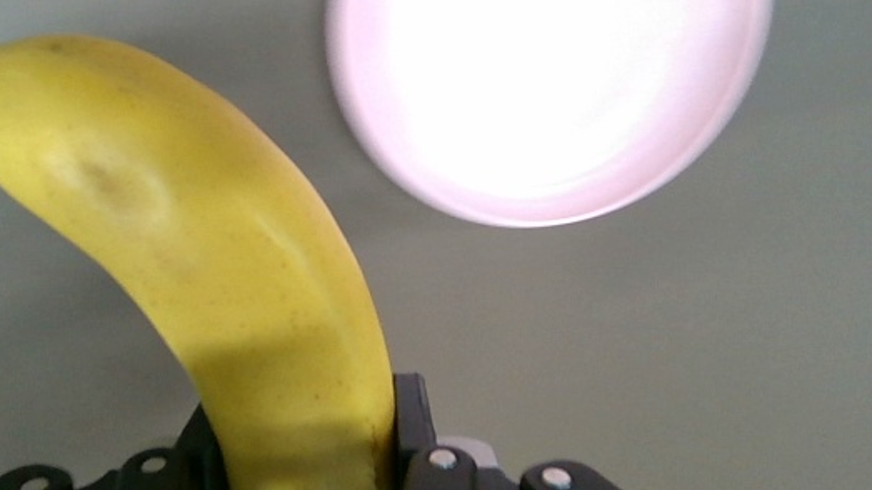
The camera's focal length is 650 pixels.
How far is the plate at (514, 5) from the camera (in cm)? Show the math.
Real span ≈ 20.5 cm
Edge pixels: (329, 5), (771, 5)
Span in the image = 771 − 329 = 442 px
Depth = focal length × real span ÷ span in the image = 650 × 20.5 ÷ 442 = 30.1 cm
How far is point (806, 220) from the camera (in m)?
0.360
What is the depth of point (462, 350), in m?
0.380
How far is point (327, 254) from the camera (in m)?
0.118
